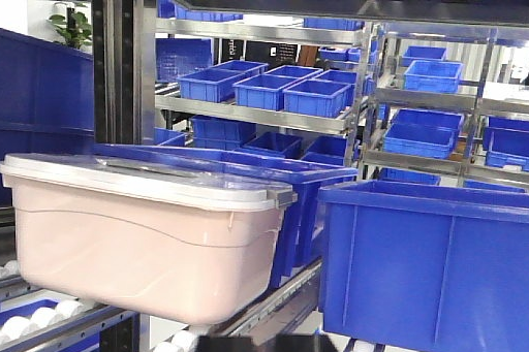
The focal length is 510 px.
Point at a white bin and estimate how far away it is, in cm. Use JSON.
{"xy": [141, 243], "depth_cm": 52.9}
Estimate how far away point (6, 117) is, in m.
0.86
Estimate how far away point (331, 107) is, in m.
2.43
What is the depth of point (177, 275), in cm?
52.4
